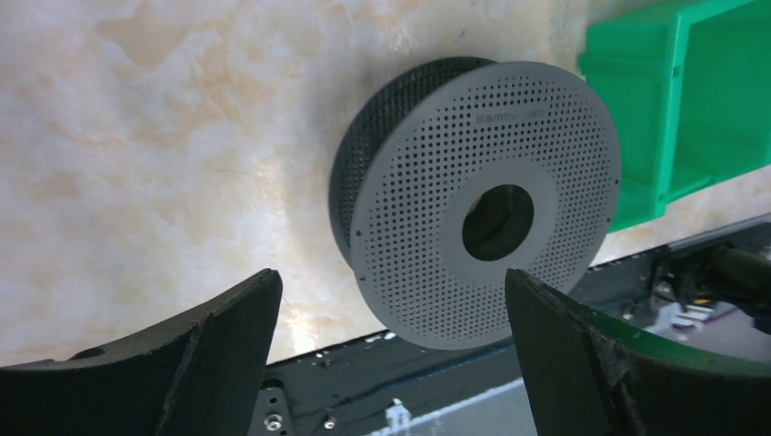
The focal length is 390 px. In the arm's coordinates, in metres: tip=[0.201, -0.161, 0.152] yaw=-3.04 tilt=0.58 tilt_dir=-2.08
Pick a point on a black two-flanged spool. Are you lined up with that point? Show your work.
Black two-flanged spool: pixel (477, 170)
Spot straight below the gripper: (320, 171)
Gap right in the picture ≈ 0.081 m
Gap up in the picture ≈ 0.011 m
Picture right, in the arm's axes = (cos(yaw), sin(yaw)) = (cos(-3.04), sin(-3.04)) = (-0.995, -0.101)
Picture up, in the arm's axes = (-sin(yaw), cos(yaw)) = (0.101, -0.995)
Move = gap right · picture right + gap up · picture up = 0.081 · (-0.995, -0.101) + 0.011 · (0.101, -0.995) = (-0.079, -0.019) m
Target = tip + move = (0.201, -0.161) + (-0.079, -0.019) = (0.122, -0.180) m
Length of the move = √((-0.079)² + (-0.019)²) = 0.081 m
Lined up (within 0.02 m)? 0.081 ≥ 0.02, so no
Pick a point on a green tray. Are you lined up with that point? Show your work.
Green tray: pixel (675, 59)
Spot straight below the gripper: (320, 171)
Gap right in the picture ≈ 0.204 m
Gap up in the picture ≈ 0.073 m
Picture right, in the arm's axes = (cos(yaw), sin(yaw)) = (cos(-3.04), sin(-3.04)) = (-0.995, -0.101)
Picture up, in the arm's axes = (-sin(yaw), cos(yaw)) = (0.101, -0.995)
Move = gap right · picture right + gap up · picture up = 0.204 · (-0.995, -0.101) + 0.073 · (0.101, -0.995) = (-0.196, -0.093) m
Target = tip + move = (0.201, -0.161) + (-0.196, -0.093) = (0.005, -0.254) m
Length of the move = √((-0.196)² + (-0.093)²) = 0.217 m
Lined up (within 0.02 m)? 0.217 ≥ 0.02, so no
